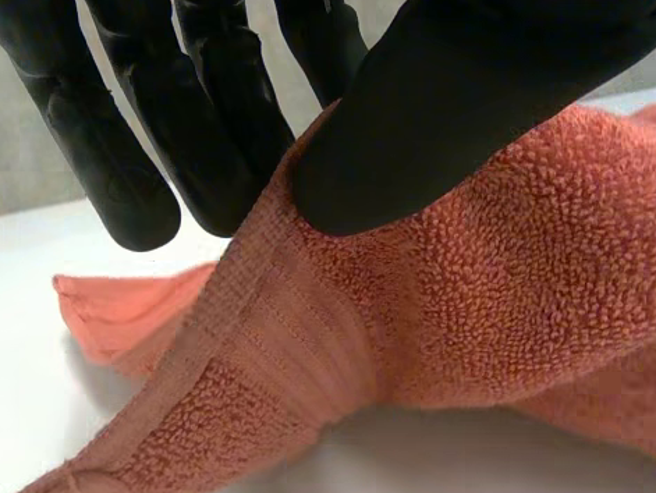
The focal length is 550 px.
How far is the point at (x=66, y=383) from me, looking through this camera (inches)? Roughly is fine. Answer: 12 in
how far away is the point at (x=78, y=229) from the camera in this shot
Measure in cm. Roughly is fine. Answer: 55 cm
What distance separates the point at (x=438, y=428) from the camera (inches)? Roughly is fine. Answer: 9 in
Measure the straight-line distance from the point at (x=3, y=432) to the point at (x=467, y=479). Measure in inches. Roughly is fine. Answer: 9 in
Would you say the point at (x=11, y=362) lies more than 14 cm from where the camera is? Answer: yes
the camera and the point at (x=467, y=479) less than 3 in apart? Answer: no
